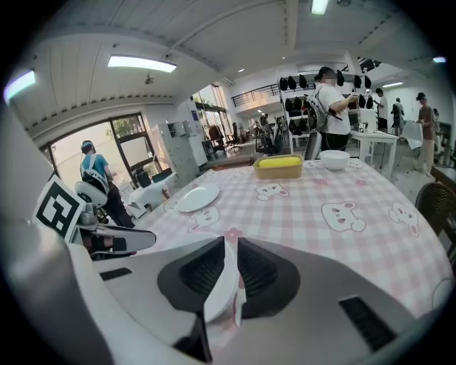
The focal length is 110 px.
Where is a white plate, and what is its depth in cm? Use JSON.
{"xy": [200, 197], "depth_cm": 36.6}
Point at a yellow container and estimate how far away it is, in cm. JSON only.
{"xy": [287, 166], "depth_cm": 29.5}
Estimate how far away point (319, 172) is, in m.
0.29
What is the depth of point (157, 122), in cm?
268.2
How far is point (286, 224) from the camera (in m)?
0.18
